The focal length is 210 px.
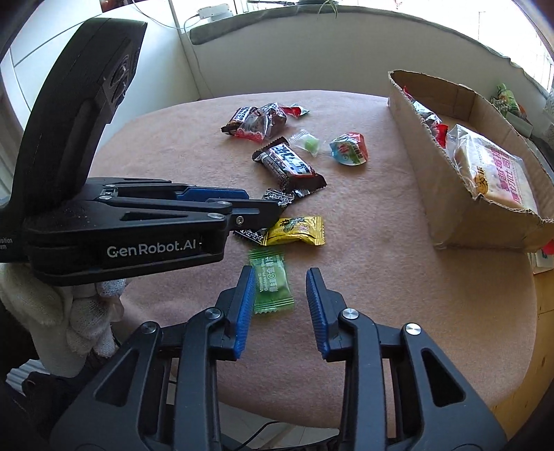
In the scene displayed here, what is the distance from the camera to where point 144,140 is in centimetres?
32.5

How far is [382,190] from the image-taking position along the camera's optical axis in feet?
0.571

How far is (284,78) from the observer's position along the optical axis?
2.099 feet

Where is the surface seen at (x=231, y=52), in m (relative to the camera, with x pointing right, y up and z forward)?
(-0.170, 0.600, 0.587)

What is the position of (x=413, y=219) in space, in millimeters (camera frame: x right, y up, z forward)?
(111, 0, 151)

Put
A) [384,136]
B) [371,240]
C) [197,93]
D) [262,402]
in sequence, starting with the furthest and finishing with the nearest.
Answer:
1. [197,93]
2. [384,136]
3. [371,240]
4. [262,402]

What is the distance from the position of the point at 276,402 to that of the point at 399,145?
0.265m

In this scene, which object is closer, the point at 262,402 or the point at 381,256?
the point at 262,402

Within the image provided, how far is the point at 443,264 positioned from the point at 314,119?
0.747 feet

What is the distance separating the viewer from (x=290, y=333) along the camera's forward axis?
11.7 centimetres

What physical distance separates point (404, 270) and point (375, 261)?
0.075ft

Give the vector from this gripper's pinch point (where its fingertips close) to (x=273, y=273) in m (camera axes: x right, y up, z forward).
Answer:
(-0.004, 0.001, 0.009)

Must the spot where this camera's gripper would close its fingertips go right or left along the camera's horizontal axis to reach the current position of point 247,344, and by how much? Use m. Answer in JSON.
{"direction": "left", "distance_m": 0.021}

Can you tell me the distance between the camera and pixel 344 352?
61 millimetres

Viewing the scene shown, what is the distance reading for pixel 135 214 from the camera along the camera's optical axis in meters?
0.068

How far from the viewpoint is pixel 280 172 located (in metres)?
0.181

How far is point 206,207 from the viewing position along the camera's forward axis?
9.3cm

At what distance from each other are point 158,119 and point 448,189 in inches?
19.83

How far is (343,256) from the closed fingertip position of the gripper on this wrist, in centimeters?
4.8

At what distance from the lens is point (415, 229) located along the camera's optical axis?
5.71 inches

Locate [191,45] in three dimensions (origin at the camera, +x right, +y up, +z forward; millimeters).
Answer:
(-331, 665, 568)

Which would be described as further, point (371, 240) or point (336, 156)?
point (336, 156)

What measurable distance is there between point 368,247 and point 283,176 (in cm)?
9.0

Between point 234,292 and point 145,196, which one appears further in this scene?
point 145,196

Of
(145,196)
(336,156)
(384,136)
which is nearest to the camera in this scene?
(145,196)

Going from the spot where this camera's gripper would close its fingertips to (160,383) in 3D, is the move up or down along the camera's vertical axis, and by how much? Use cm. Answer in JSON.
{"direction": "down", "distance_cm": 1.9}

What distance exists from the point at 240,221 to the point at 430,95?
33.9 centimetres
